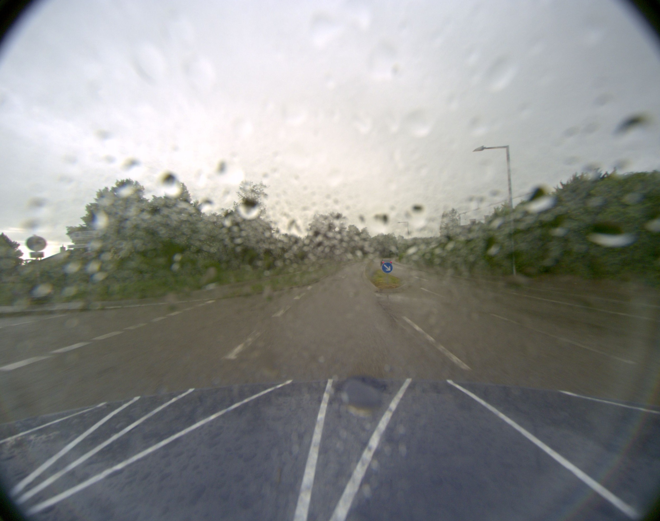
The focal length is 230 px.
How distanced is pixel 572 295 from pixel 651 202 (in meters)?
3.83

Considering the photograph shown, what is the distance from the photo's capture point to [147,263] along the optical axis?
14.4 meters

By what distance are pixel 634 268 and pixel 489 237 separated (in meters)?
9.06

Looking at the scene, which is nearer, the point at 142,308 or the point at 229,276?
the point at 142,308

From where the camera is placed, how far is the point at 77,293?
33.5 ft

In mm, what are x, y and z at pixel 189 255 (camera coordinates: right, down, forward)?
(-12009, -626, 19584)

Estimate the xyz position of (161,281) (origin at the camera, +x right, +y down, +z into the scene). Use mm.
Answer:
(-10281, 1127, 14021)

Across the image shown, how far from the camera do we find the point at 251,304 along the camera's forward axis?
930cm

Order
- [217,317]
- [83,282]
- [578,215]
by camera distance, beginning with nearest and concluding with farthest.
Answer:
[217,317] → [578,215] → [83,282]

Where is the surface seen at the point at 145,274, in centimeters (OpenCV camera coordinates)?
(-1092, 66, 1358)

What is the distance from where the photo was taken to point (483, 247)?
17.6 metres

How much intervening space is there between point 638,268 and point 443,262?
18.5 meters

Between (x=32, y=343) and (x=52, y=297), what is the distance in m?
6.11

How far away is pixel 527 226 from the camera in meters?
13.0

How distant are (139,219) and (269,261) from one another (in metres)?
13.7

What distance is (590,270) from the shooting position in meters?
9.91

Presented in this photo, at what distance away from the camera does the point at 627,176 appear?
377 inches

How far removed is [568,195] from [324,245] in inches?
1860

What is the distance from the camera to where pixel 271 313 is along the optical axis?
7521 mm

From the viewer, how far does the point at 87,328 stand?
6143 millimetres

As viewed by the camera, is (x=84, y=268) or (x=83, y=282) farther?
(x=84, y=268)

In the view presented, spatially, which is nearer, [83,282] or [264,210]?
[83,282]

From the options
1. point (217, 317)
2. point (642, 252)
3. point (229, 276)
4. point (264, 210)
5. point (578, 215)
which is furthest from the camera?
point (264, 210)
